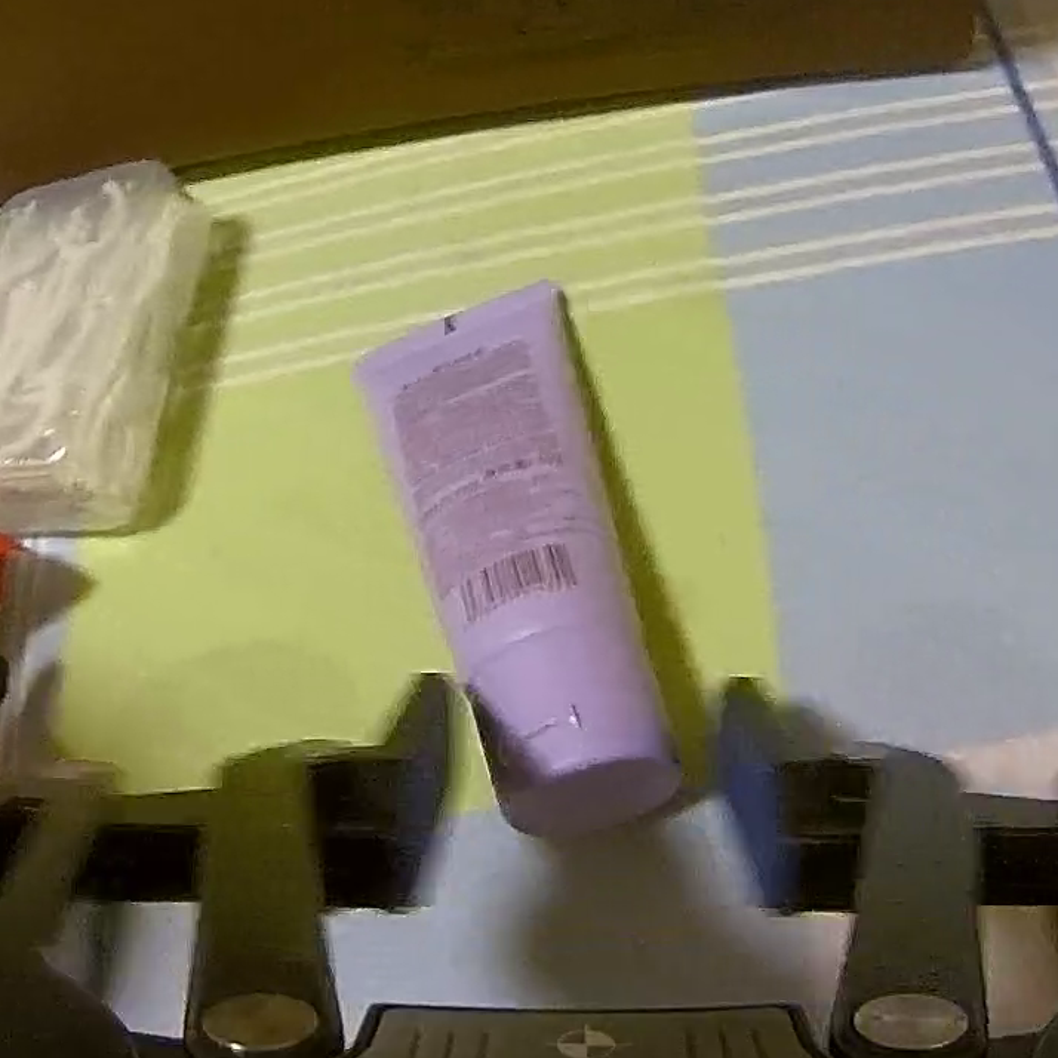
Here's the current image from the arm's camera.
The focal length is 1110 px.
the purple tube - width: 3 cm
